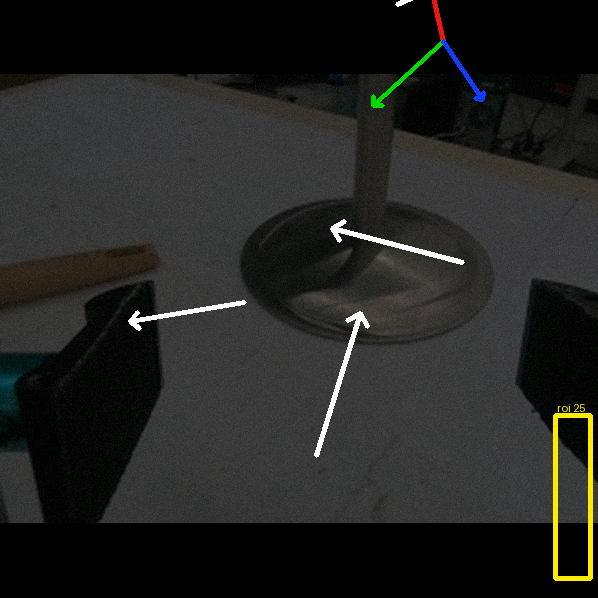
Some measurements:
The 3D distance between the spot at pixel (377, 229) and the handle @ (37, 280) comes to 18.8 cm.
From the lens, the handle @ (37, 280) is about 26.2 cm away.
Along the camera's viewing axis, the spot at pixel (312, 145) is 44.0 cm out.
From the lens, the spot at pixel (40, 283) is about 26.3 cm away.
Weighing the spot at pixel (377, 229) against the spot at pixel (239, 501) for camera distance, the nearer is the spot at pixel (239, 501).
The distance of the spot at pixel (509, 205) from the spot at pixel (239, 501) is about 27.9 cm.
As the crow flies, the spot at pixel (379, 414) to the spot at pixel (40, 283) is 18.9 cm.
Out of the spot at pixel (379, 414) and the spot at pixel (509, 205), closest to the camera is the spot at pixel (379, 414).
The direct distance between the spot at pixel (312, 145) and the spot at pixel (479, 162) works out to 14.4 cm.
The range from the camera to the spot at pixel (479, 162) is 42.4 cm.
